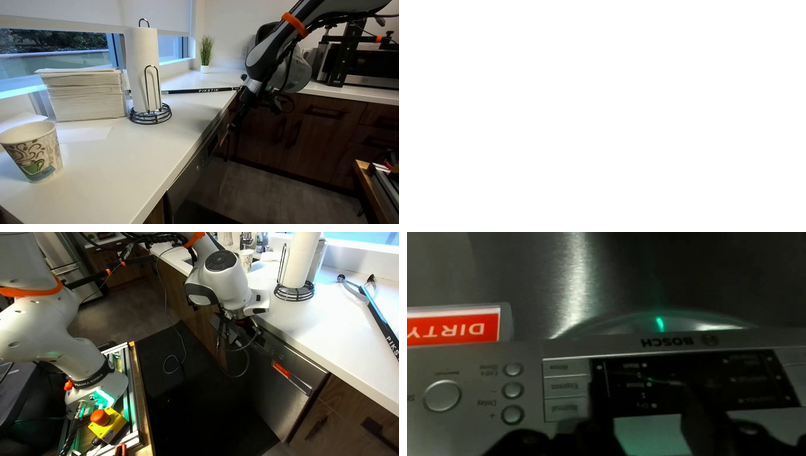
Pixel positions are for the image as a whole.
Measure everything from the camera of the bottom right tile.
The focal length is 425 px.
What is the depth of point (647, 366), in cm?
26.1
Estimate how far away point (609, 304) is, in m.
0.330
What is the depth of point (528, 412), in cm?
23.9
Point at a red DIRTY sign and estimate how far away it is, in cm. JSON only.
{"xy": [443, 329], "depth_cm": 29.5}
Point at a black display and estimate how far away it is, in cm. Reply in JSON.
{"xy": [658, 372], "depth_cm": 25.8}
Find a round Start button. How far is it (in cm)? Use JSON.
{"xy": [442, 395], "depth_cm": 24.6}
